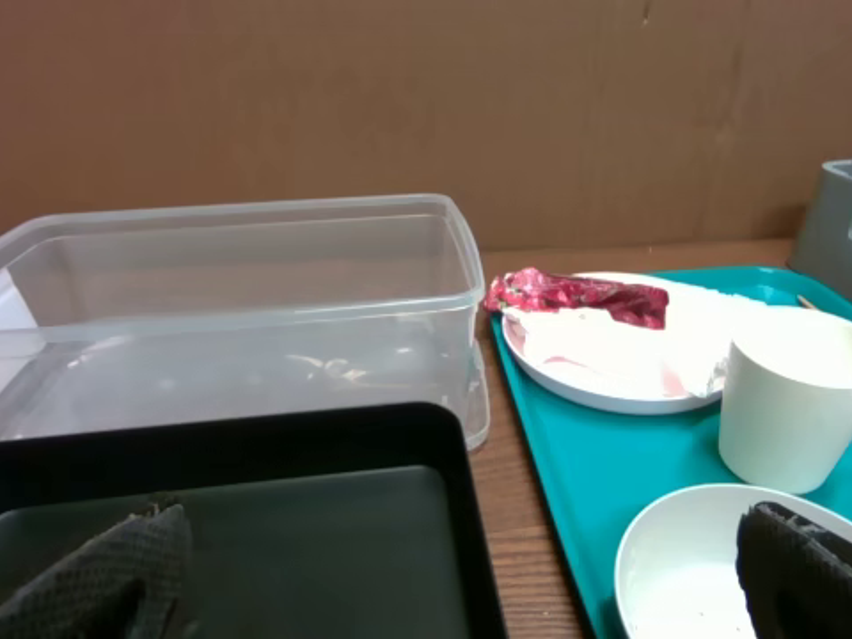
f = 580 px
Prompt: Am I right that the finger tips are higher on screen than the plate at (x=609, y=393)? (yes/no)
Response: no

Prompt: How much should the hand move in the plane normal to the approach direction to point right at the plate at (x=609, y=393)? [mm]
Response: right by 90 millimeters, down by 129 millimeters

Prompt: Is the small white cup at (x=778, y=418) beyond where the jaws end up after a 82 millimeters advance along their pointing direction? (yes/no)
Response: yes

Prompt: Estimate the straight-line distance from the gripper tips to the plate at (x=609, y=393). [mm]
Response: about 283 millimeters

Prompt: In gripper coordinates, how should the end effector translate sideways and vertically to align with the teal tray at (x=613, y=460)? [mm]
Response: right by 87 millimeters, down by 153 millimeters

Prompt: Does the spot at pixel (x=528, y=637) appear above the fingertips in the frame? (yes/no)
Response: no

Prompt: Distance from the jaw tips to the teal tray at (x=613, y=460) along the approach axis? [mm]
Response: about 200 millimeters

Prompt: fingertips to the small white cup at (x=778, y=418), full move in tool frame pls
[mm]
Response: right by 154 millimeters, down by 96 millimeters, forward by 163 millimeters

